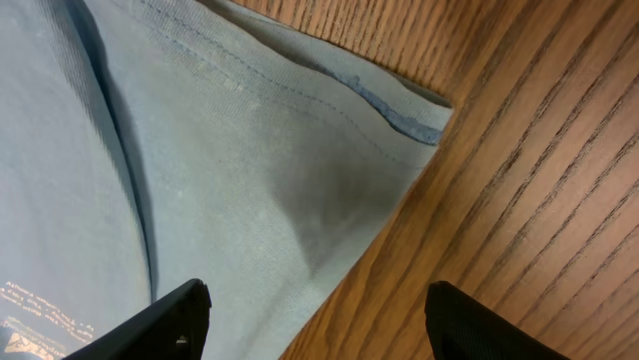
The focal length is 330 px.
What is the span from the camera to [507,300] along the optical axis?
0.445 ft

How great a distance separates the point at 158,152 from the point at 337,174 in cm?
8.6

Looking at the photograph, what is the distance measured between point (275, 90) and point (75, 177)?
12.8 centimetres

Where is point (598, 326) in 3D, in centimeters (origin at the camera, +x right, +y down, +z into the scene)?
(11.4, 6.0, 13.0)

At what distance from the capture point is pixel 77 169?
0.170 meters

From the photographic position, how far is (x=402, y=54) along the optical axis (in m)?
0.109

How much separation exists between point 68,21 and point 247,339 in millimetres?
182

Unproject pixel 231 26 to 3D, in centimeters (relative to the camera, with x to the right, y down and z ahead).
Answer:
(-3.2, -5.6, 11.9)

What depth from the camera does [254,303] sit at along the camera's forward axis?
0.176 m

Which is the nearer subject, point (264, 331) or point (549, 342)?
point (549, 342)

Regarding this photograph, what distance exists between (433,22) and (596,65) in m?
0.050

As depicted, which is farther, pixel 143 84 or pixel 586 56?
pixel 143 84

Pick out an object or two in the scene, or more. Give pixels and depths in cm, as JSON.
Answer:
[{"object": "fabric", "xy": [200, 150], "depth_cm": 14.5}]

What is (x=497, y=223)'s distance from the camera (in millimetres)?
124

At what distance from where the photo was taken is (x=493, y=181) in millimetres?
118

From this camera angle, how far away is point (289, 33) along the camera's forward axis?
0.115 m

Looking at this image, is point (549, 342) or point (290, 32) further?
point (549, 342)

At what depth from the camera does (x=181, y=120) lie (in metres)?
0.141
